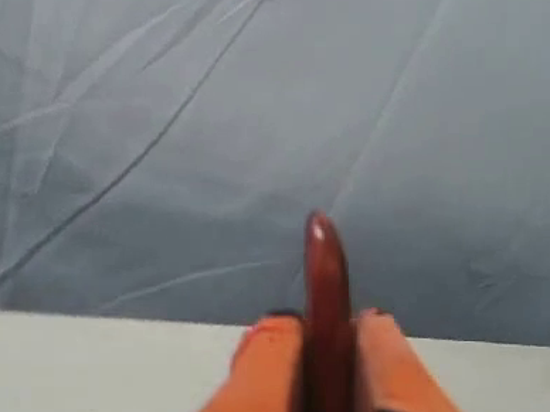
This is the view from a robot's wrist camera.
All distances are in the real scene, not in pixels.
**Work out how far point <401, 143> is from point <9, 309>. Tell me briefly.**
Somewhere around 13.6 inches.

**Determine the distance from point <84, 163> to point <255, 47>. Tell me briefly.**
Just about 5.9 inches.

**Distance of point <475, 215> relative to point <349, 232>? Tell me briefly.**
That's roughly 5.6 inches.

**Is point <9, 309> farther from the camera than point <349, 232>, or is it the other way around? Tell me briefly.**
I'd go with point <349, 232>.

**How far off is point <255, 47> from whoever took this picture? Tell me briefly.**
Around 20.3 inches.

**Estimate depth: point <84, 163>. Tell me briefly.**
Estimated at 20.4 inches.

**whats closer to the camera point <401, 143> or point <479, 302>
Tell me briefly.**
Point <401, 143>, I think.

